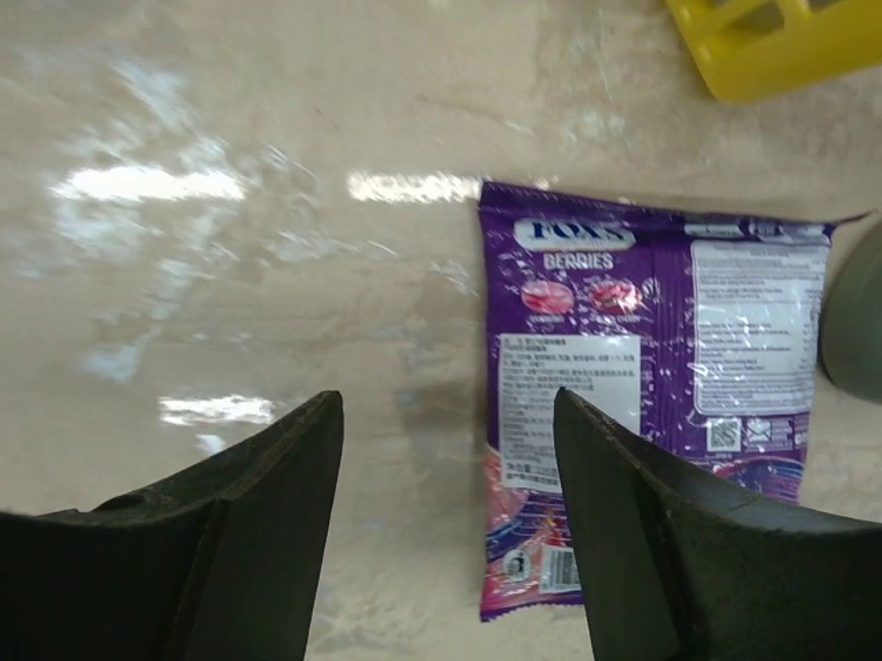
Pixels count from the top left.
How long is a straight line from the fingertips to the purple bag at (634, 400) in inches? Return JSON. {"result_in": 3.0}
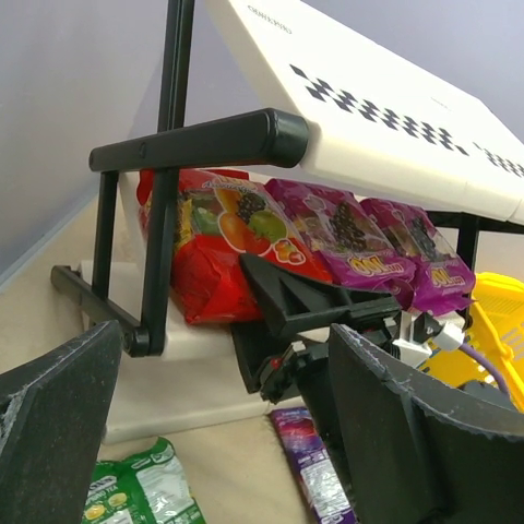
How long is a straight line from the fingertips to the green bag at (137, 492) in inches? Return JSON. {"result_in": 14.9}
